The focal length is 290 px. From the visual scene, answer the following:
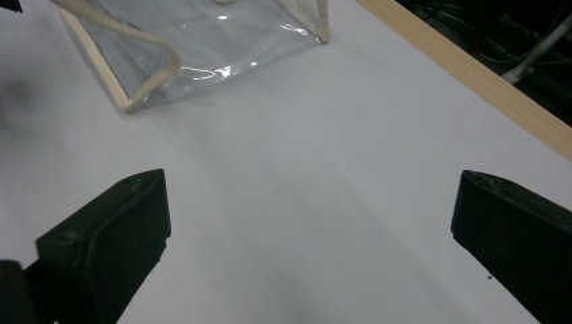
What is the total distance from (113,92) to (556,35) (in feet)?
5.28

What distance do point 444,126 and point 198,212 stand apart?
0.26m

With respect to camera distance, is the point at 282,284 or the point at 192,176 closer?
the point at 282,284

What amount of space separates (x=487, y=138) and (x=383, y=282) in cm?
20.2

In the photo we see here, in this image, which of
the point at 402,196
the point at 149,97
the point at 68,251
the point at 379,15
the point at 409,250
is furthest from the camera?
the point at 379,15

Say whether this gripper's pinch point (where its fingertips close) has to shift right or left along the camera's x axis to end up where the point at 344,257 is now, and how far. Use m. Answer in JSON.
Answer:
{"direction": "right", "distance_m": 0.037}

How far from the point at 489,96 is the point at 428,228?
23.7 centimetres

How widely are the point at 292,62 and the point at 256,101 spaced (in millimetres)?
73

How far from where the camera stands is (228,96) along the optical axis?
0.970 feet

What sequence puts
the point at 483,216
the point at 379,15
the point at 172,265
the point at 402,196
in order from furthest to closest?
the point at 379,15 → the point at 402,196 → the point at 172,265 → the point at 483,216

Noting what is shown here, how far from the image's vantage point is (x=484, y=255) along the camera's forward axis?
7.9 centimetres

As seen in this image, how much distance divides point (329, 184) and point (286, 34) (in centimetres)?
20.7

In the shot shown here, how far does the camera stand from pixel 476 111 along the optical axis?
32.8 centimetres

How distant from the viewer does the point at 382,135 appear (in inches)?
11.55

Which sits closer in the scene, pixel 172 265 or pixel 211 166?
pixel 172 265

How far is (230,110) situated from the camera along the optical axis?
11.29 inches

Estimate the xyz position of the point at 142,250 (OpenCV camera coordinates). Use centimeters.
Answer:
(-3.5, 2.2, 7.2)

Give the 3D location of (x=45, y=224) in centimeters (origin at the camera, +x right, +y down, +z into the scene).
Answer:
(-17.4, 4.6, 21.1)

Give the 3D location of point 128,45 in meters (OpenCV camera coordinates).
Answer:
(-0.170, -0.126, 0.315)

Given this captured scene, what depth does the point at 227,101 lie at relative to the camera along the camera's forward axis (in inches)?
11.49

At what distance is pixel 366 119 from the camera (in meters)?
0.30

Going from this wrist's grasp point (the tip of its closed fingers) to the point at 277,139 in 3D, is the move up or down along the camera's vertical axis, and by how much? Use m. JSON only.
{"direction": "up", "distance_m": 0.027}

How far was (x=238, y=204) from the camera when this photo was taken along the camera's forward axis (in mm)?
237

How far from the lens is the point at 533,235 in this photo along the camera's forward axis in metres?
0.07

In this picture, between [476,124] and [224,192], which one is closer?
[224,192]

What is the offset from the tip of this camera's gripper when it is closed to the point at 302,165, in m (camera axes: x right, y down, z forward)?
(0.007, -0.003, 0.152)

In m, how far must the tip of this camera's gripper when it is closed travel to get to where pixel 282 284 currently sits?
0.13
